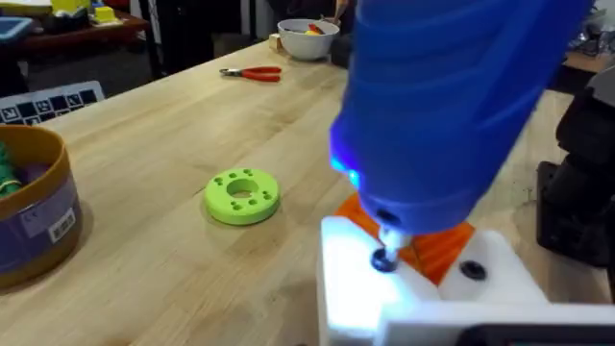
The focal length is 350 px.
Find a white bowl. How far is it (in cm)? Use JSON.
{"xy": [307, 38], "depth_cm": 81.2}
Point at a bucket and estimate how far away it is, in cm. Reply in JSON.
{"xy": [28, 208], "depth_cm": 28.3}
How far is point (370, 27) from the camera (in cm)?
9.0
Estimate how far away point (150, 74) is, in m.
3.094
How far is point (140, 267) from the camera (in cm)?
34.3
